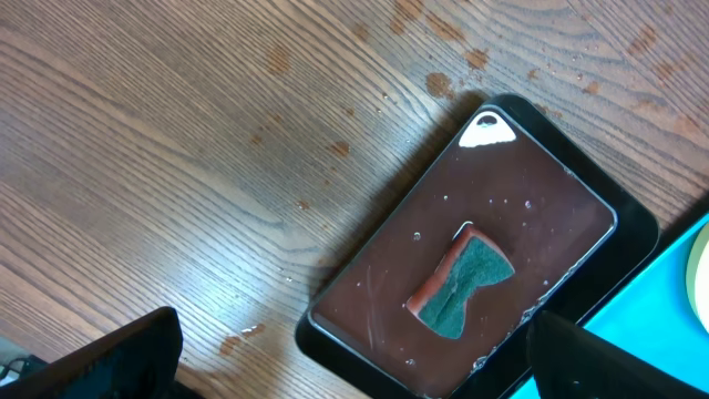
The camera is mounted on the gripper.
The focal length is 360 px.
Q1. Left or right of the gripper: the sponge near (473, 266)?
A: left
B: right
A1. B: right

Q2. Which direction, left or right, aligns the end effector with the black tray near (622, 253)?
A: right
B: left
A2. A: right

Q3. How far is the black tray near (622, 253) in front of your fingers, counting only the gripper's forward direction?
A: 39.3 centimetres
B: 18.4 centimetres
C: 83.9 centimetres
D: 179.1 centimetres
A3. B: 18.4 centimetres

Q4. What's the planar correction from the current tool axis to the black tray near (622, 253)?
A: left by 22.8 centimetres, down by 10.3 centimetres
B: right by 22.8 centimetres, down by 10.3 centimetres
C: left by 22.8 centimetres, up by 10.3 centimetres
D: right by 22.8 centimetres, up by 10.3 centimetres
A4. B: right by 22.8 centimetres, down by 10.3 centimetres

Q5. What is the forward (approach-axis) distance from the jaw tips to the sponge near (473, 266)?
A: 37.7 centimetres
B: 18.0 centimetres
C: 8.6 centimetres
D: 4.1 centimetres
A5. B: 18.0 centimetres

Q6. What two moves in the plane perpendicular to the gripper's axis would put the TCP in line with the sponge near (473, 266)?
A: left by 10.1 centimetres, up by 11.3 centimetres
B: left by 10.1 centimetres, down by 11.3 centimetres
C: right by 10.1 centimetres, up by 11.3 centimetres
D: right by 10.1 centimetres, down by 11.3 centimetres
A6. D: right by 10.1 centimetres, down by 11.3 centimetres

